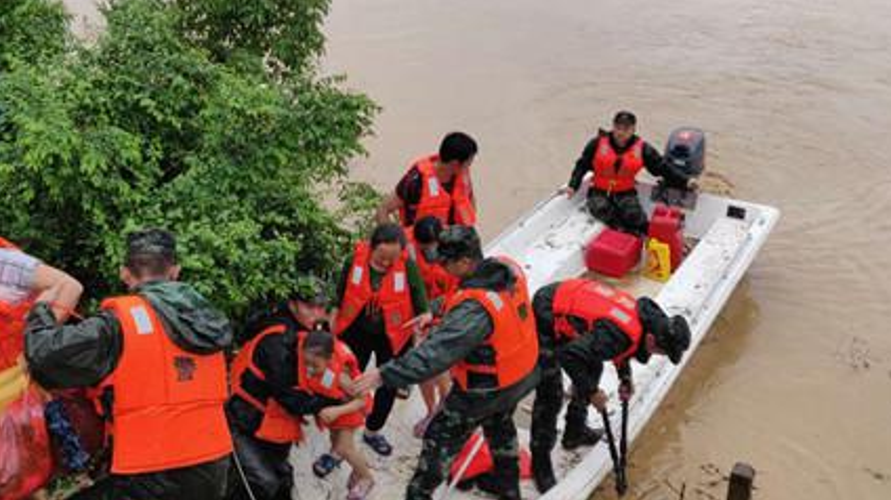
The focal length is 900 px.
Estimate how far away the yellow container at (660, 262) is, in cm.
730.9
